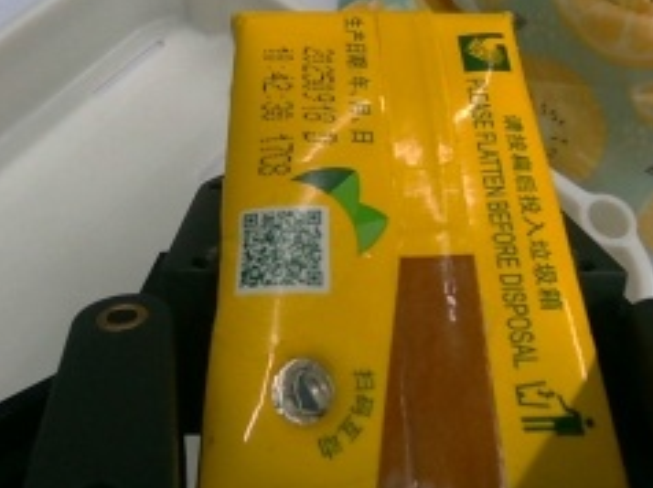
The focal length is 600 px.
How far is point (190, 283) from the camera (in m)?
0.080
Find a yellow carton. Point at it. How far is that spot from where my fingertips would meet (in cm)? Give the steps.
Where the fingertips would meet: at (363, 220), depth ≈ 11.4 cm
Yellow carton: at (407, 385), depth ≈ 6.6 cm
Forward = object depth - fingertip depth = 6.6 - 11.4 = -4.8 cm
Right of the fingertips ≈ 0.1 cm
Down from the fingertips ≈ 1.5 cm
Total distance = sqrt(forward^2 + right^2 + down^2) = sqrt((-4.8)^2 + 0.1^2 + 1.5^2) = 5.0 cm
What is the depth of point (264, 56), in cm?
8.3
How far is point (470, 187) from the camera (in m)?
0.077
